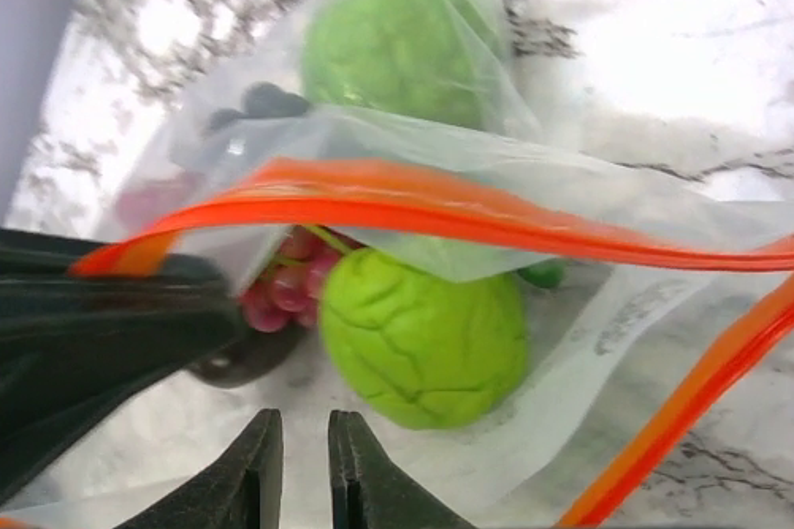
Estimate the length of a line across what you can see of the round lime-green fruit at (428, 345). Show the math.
True size: about 7.1 cm
Edges: (321, 325), (526, 364)
Apparent size = sqrt((526 - 321)^2 + (364 - 325)^2) = 209 px
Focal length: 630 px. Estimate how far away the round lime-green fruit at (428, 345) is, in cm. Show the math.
Depth = focal length * true size / apparent size = 630 * 7.1 / 209 = 21.4 cm
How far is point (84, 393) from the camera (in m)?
0.124
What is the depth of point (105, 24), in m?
0.536
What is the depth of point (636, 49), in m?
0.211
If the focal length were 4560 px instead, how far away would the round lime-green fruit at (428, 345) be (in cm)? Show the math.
Depth = focal length * true size / apparent size = 4560 * 7.1 / 209 = 154.9 cm
